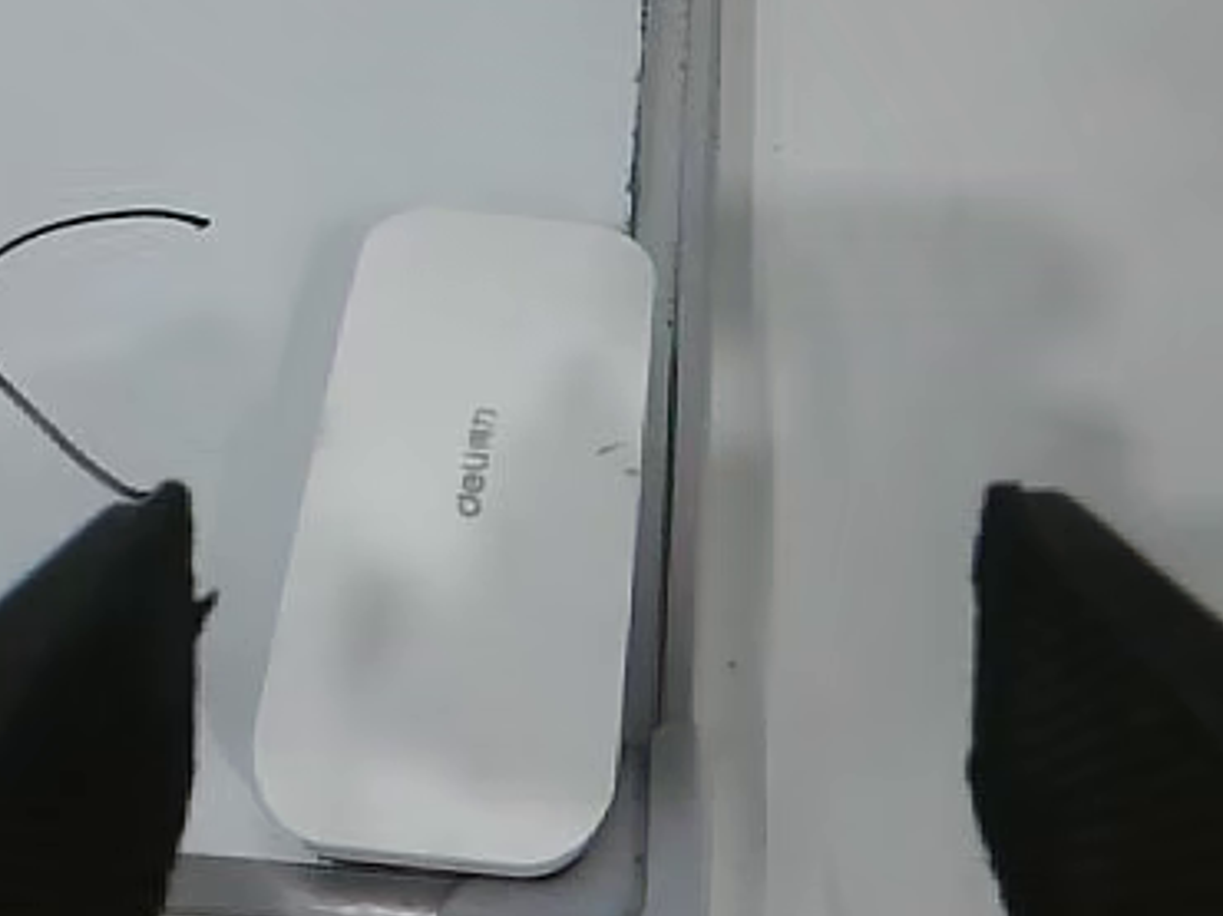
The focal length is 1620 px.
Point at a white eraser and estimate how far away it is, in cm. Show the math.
Pixel: (461, 530)
Edge pixels: (298, 525), (637, 558)
Span in the image = sqrt((637 - 298)^2 + (558 - 525)^2) = 341 px
Physical span: about 6.0 cm
Depth = focal length * physical span / span in the image = 1620 * 6.0 / 341 = 28.5 cm
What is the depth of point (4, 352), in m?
0.34
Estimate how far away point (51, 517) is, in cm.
32.0
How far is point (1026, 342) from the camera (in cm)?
37.1
